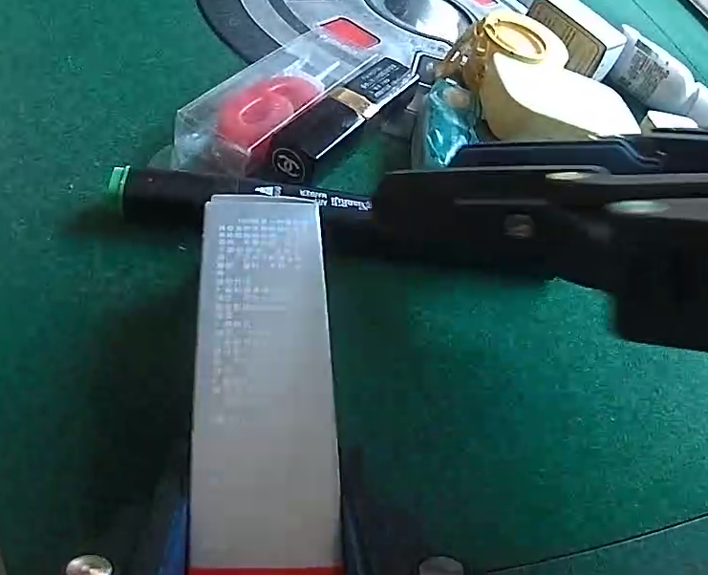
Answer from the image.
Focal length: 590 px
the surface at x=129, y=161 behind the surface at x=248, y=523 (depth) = 79 mm
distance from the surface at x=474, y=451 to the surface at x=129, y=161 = 137 mm
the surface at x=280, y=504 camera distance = 101 mm
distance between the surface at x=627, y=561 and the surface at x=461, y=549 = 56 mm
